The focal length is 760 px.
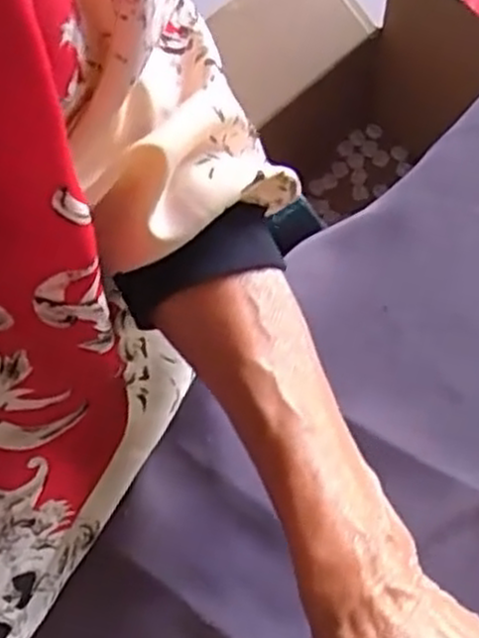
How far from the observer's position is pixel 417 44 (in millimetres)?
759

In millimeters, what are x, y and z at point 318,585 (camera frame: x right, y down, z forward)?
(28, 93, 261)

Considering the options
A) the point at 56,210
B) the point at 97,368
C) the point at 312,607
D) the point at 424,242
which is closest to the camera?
the point at 56,210

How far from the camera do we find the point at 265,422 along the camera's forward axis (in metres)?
0.280

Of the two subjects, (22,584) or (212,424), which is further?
(212,424)

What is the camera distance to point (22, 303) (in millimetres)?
266

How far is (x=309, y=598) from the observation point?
263mm

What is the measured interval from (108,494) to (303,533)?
0.114 meters

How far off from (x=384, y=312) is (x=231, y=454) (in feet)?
0.334

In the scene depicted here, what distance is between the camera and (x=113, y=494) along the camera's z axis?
34.9 cm

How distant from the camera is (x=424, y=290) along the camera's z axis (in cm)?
37.2

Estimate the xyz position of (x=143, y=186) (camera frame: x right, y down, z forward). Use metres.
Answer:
(-0.034, -0.047, 0.275)

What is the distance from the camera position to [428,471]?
350mm

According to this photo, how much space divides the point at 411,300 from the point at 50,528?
0.639 ft

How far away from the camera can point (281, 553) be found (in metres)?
0.351

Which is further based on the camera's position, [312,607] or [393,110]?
[393,110]

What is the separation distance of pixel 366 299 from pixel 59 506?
170 millimetres

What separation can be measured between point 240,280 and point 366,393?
10.4 centimetres

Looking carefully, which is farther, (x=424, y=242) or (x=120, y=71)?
(x=424, y=242)

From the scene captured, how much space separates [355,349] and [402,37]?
1.681 ft

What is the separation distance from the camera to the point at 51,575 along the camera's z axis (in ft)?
1.087

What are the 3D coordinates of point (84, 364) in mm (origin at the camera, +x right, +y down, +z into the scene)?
(-58, 17, 296)

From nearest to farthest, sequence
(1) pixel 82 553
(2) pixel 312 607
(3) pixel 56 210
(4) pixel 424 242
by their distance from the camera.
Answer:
(3) pixel 56 210
(2) pixel 312 607
(1) pixel 82 553
(4) pixel 424 242
